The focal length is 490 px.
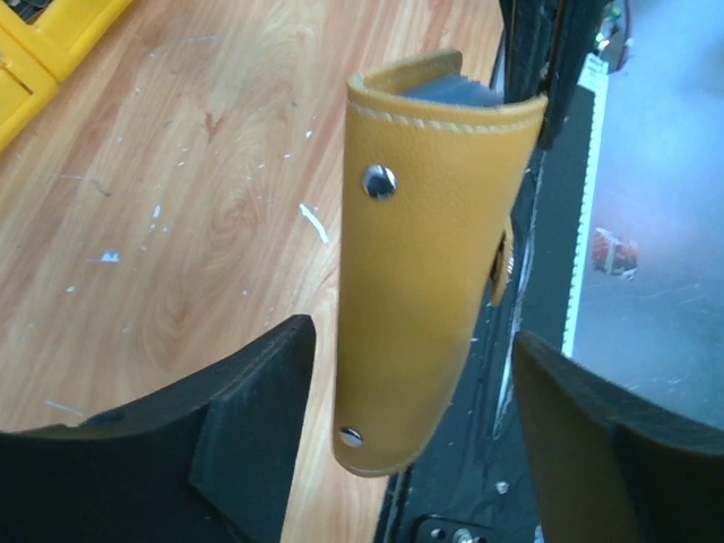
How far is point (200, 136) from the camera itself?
14.13 inches

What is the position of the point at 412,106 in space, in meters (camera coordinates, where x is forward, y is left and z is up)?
(0.083, -0.009, 0.028)

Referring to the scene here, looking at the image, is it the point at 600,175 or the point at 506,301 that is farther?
the point at 600,175

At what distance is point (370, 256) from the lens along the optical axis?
0.331ft

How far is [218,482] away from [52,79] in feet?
1.012

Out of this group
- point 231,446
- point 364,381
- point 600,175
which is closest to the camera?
point 231,446

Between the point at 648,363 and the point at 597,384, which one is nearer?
the point at 597,384

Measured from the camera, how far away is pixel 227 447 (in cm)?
9.1

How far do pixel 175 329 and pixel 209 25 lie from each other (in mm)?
229

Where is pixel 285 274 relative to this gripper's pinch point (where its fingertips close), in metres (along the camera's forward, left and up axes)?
(0.209, 0.067, 0.018)

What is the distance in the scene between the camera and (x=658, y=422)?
7.4 cm

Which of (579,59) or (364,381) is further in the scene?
(364,381)

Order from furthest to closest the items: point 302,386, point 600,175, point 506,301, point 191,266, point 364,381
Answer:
point 600,175 > point 506,301 > point 191,266 > point 302,386 > point 364,381

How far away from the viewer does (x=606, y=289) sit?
447mm

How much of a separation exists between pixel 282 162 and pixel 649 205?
0.382 m

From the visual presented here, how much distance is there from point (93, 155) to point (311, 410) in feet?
0.727

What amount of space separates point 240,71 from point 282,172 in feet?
0.274

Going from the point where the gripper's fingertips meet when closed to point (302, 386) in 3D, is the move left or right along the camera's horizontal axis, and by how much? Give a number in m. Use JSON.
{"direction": "left", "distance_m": 0.031}

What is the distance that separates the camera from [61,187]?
32.5cm

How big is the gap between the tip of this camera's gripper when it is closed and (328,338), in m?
0.215

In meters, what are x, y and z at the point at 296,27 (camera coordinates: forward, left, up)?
(0.402, 0.052, 0.197)

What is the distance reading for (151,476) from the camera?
6.6 cm

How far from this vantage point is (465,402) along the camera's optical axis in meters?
0.379

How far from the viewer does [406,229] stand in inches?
3.71

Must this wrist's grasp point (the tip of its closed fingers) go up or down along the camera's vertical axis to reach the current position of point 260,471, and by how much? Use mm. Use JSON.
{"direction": "down", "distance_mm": 24}

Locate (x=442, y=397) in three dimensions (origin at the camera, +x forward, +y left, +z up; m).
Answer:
(0.127, -0.021, -0.033)

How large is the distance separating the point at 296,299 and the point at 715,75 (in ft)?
1.994
